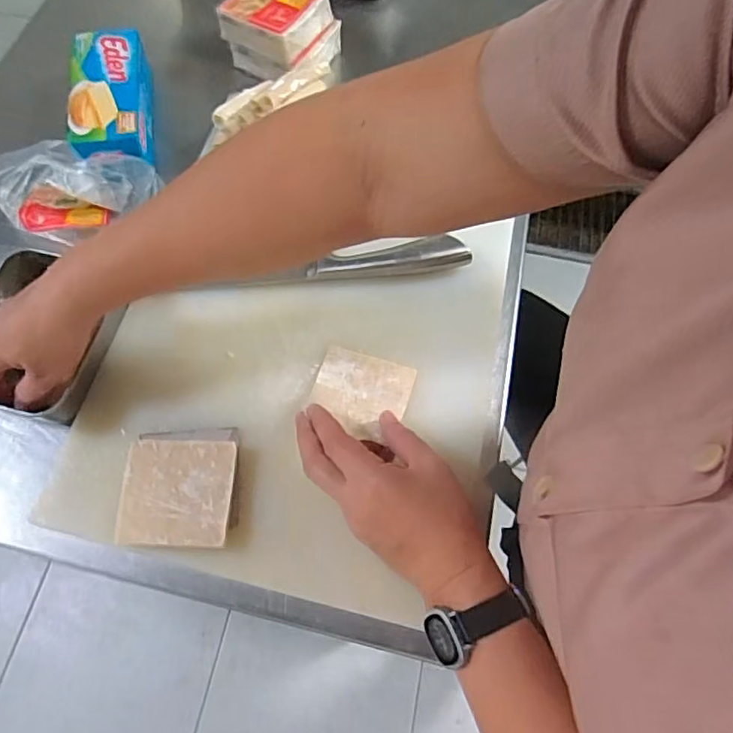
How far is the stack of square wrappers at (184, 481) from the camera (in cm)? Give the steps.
Edge pixels: (121, 488), (234, 488)
Physical size ≈ 8.1 cm
Apparent size = 234 - 121 = 113 px
Focal length ≈ 570 px
Depth = focal length * physical size / apparent size = 570 * 8.1 / 113 = 40.9 cm
